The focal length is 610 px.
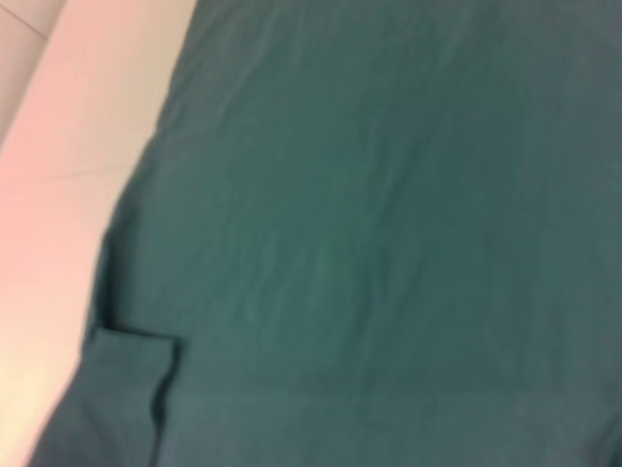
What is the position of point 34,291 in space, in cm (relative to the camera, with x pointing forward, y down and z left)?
(56.3, 5.2, 24.9)

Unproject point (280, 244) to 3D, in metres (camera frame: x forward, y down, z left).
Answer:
(0.402, 0.007, 0.020)

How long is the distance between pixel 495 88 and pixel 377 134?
0.077 metres

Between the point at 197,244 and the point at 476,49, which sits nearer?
the point at 476,49

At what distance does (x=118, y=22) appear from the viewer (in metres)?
0.724

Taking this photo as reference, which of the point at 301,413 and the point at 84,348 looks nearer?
the point at 301,413

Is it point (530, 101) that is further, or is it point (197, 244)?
point (197, 244)

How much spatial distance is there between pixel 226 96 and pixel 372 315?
0.267 m

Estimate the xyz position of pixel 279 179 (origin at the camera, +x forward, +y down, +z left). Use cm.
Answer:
(43.2, -3.8, 2.2)

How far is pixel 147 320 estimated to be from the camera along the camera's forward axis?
44.5 centimetres

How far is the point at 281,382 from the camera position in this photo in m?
0.351

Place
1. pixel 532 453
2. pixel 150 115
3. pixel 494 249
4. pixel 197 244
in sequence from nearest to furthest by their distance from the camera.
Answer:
pixel 532 453 → pixel 494 249 → pixel 197 244 → pixel 150 115

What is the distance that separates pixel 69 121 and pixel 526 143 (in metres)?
0.527

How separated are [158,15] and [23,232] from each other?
26.8cm

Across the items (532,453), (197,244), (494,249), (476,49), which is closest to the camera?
(532,453)

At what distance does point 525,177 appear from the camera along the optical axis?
1.046ft

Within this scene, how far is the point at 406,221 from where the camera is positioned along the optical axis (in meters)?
0.351

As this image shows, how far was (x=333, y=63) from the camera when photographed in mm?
456

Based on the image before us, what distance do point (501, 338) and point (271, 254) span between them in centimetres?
16.6

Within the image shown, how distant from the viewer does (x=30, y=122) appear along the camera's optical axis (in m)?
0.746

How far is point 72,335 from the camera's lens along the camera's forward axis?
0.498 m

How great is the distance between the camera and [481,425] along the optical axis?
276 mm

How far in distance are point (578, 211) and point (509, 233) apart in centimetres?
3.4
